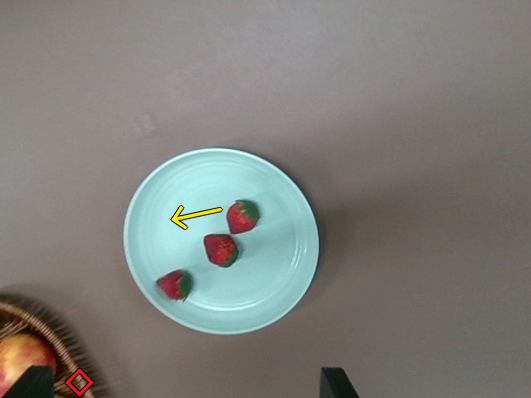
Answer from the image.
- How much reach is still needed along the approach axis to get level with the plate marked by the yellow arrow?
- 31.9 cm
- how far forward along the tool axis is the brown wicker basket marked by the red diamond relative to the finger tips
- 33.5 cm
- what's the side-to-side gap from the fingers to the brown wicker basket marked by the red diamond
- 14.7 cm to the left
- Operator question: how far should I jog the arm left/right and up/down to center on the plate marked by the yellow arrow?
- 3.7 cm to the left / 2.1 cm up
